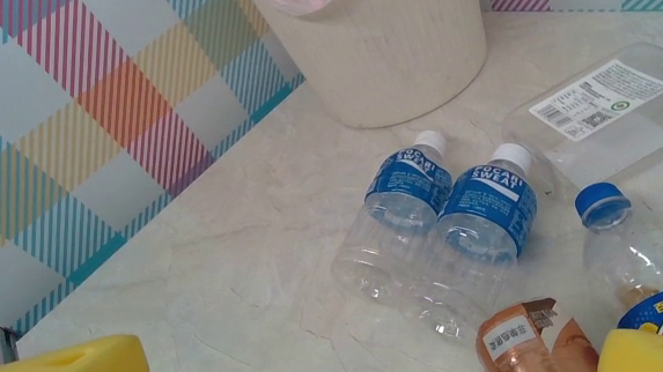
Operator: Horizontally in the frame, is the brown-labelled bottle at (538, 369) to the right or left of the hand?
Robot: right
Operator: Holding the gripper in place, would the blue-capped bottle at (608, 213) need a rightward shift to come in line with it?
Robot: No.
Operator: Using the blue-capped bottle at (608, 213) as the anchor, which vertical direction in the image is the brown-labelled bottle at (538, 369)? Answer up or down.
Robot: down
